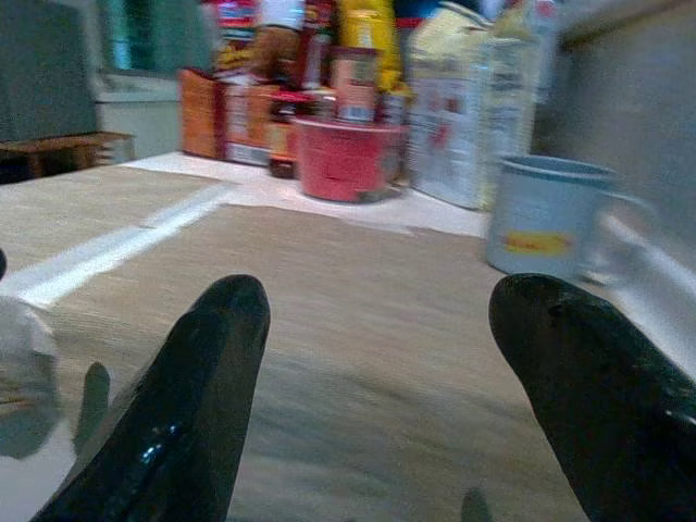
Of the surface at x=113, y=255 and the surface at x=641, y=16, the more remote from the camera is the surface at x=641, y=16.
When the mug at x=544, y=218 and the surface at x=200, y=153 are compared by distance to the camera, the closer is the mug at x=544, y=218.
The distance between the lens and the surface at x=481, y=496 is 21.2 cm.
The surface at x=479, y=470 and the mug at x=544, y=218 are 17.2 cm apart.
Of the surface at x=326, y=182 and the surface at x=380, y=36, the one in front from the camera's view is the surface at x=326, y=182.
